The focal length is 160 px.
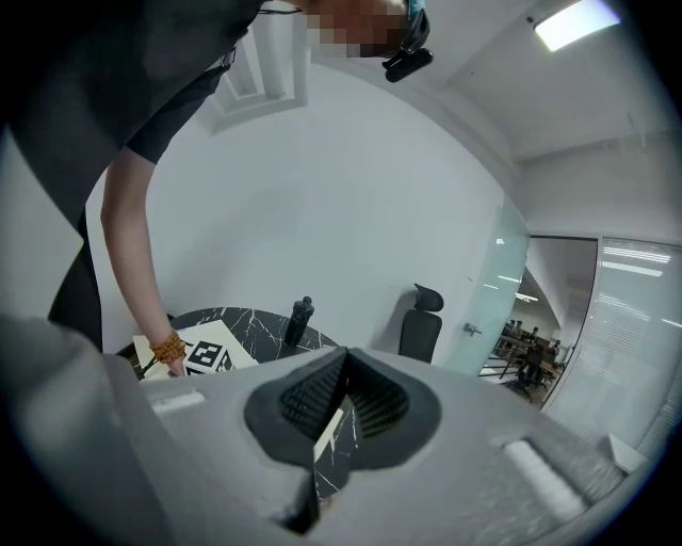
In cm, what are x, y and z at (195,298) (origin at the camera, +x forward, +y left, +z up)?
(88.7, 102.4, -19.9)

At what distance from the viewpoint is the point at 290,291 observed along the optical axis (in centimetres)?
101.7

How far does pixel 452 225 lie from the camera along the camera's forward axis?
3.954 ft

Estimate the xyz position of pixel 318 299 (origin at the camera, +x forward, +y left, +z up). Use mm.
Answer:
(1059, 165, -197)

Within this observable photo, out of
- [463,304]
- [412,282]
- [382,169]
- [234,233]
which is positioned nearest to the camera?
[234,233]

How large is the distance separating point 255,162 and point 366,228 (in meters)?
0.865

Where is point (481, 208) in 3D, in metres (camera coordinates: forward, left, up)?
(1.262, -1.377, 0.608)

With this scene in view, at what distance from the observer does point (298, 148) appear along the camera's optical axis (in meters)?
0.908

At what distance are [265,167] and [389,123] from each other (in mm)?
1006

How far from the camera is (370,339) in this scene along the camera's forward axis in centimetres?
118.2

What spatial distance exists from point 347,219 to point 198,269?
1.065 m

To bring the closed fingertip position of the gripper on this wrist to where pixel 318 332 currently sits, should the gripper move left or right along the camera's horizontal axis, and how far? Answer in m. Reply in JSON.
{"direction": "left", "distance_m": 0.135}

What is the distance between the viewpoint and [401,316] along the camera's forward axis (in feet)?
3.962

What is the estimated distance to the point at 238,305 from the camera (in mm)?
956

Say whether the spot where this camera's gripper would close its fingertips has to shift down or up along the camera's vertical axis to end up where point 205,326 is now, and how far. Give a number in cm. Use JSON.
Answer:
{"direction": "down", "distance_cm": 16.7}

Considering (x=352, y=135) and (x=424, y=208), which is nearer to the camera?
(x=352, y=135)

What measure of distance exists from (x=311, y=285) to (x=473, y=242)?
1.510 meters

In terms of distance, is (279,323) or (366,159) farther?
(366,159)

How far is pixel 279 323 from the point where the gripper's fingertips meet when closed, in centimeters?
80.3

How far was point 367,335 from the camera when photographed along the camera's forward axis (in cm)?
117.1

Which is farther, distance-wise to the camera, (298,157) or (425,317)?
(425,317)

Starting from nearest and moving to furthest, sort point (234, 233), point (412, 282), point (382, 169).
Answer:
point (234, 233) < point (382, 169) < point (412, 282)

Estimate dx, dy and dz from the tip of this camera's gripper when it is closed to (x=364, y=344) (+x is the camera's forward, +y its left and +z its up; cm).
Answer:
(107.2, -17.9, -53.2)

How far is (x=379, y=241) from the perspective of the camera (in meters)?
1.094

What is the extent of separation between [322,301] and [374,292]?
0.374 m

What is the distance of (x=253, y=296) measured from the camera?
972 mm

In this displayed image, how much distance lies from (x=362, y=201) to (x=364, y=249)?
32.6 centimetres
